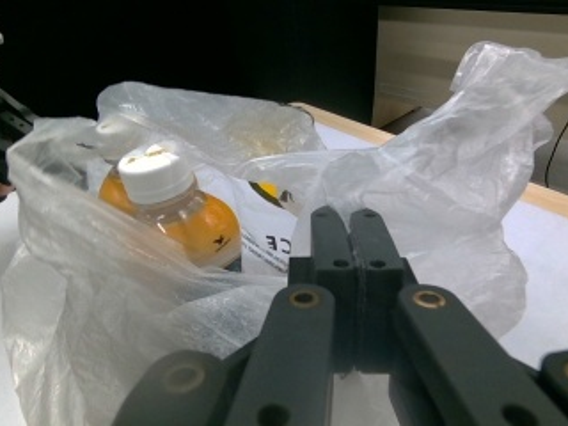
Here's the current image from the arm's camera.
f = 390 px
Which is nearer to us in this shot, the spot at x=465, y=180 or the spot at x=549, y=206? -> spot at x=465, y=180
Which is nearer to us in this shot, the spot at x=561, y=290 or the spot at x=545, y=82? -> spot at x=545, y=82
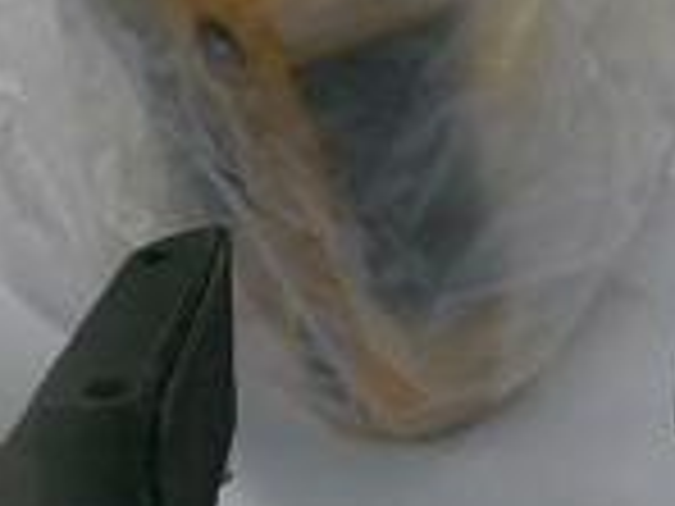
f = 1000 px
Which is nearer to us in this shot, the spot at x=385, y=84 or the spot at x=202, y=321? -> spot at x=202, y=321
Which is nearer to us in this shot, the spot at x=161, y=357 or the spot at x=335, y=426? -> spot at x=161, y=357
